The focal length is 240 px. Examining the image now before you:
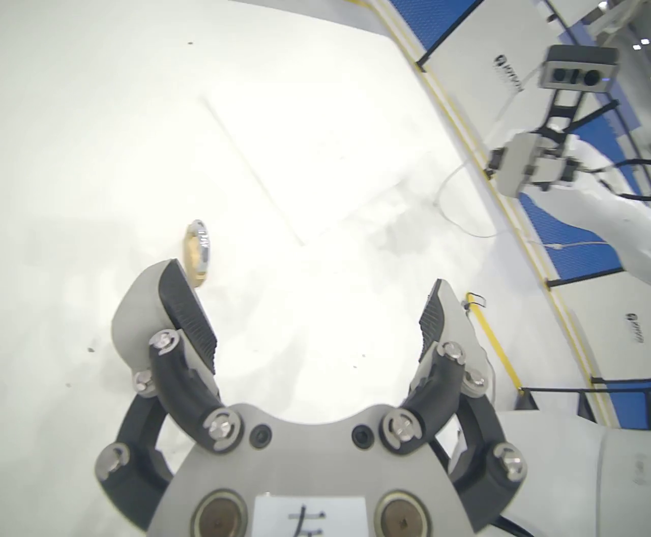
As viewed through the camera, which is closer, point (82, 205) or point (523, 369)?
point (82, 205)

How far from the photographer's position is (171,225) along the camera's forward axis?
0.688 ft

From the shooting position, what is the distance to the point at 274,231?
0.27 m

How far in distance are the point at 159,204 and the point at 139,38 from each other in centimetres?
19.2

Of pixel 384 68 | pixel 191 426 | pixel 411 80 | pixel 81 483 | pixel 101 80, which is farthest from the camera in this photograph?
pixel 411 80

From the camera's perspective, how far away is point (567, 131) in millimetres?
270

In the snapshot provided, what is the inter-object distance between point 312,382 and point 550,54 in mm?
417

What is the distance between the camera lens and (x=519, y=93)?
201.8cm

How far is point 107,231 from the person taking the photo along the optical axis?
18.3 cm

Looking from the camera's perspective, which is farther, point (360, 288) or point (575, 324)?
point (575, 324)

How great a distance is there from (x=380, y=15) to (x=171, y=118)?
3333mm

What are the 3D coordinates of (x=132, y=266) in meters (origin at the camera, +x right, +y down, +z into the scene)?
(-0.145, -0.001, 0.187)

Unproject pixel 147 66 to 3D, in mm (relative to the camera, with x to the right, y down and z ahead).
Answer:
(-171, -204, 228)

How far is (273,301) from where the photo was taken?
0.25 meters

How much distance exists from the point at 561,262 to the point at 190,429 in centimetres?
363.5

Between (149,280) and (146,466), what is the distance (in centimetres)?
5.7

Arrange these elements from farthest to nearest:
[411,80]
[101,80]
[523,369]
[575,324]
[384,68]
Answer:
1. [575,324]
2. [523,369]
3. [411,80]
4. [384,68]
5. [101,80]

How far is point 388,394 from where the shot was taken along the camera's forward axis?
0.30m

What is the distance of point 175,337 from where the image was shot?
7.7 centimetres

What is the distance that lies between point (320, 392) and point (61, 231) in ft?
0.86

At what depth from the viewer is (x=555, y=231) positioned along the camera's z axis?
7.924ft

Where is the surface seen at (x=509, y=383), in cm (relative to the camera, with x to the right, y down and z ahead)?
(143.8, 85.5, 172.2)

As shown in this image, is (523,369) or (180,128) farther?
(523,369)
